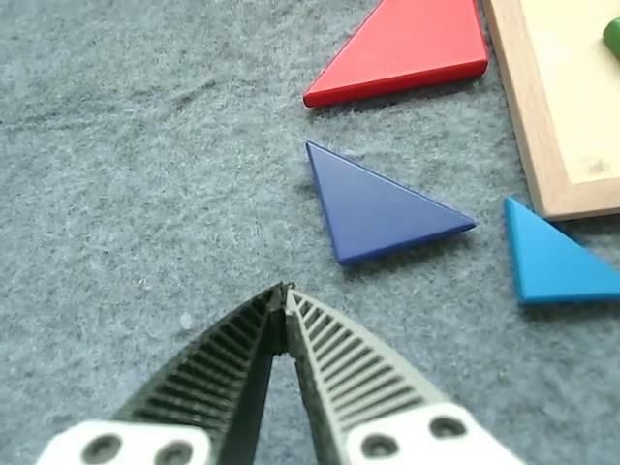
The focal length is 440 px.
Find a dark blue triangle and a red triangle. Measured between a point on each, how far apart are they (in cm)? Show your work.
Dark blue triangle: pixel (378, 217), depth ≈ 14.6 cm
Red triangle: pixel (412, 43), depth ≈ 16.3 cm
Gap in the image plane ≈ 6.7 cm
Depth gap = 16.3 − 14.6 = 1.7 cm
Total distance = √(gap in the image plane² + depth gap²) = √(6.7² + 1.7²) = 6.9 cm
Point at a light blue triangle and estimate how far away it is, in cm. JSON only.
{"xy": [556, 270], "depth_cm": 13.1}
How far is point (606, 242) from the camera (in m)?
0.139
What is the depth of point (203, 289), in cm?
16.3
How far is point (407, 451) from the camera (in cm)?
6.9
